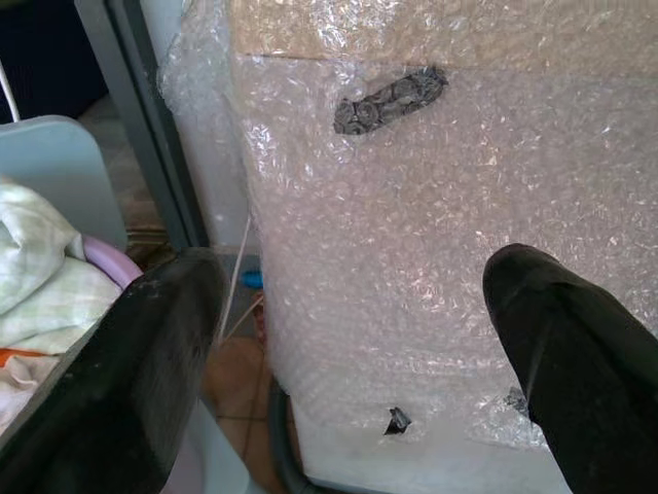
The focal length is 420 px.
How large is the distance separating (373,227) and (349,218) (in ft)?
0.047

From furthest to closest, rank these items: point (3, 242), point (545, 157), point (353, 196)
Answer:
1. point (3, 242)
2. point (353, 196)
3. point (545, 157)

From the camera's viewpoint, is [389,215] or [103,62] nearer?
[389,215]

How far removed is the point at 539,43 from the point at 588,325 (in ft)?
0.476

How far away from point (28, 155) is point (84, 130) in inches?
2.24

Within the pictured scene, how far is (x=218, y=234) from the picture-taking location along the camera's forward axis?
3.303 feet

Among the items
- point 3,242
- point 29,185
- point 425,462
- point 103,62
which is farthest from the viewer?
point 103,62

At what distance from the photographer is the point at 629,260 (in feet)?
0.690

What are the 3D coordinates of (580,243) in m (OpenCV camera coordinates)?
(0.126, -0.001, 0.210)

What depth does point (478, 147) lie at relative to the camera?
0.631 ft

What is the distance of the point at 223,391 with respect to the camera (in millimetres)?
902

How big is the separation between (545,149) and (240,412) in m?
0.847

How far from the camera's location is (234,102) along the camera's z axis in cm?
21.8

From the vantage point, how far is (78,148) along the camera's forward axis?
1.400 ft

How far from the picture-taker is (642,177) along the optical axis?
188mm

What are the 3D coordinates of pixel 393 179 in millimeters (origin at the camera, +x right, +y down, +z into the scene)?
(31, -34, 209)

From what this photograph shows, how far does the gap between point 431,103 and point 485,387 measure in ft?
0.624

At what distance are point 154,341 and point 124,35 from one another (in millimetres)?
778

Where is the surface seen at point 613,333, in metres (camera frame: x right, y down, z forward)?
(0.043, 0.013, 0.063)

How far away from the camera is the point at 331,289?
26.6cm

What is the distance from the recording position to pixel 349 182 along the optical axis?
0.216 metres

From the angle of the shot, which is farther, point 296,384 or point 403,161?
point 296,384

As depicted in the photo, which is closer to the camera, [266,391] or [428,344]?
[428,344]
